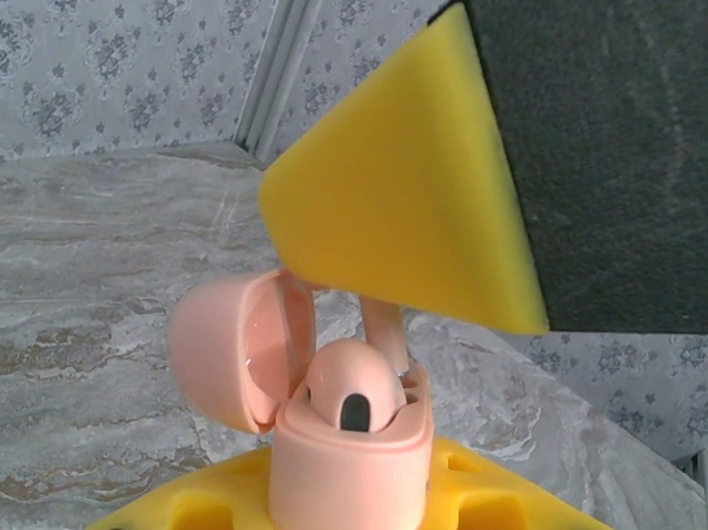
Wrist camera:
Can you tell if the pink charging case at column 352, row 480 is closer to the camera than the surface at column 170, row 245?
yes
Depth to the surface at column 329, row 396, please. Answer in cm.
About 6.1 cm from the camera.
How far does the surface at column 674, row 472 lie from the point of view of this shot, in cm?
Approximately 54.8 cm.
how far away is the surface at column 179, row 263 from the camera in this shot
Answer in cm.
I'd estimate 47.5 cm.
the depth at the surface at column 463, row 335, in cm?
About 58.6 cm.
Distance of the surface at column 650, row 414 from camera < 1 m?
yes
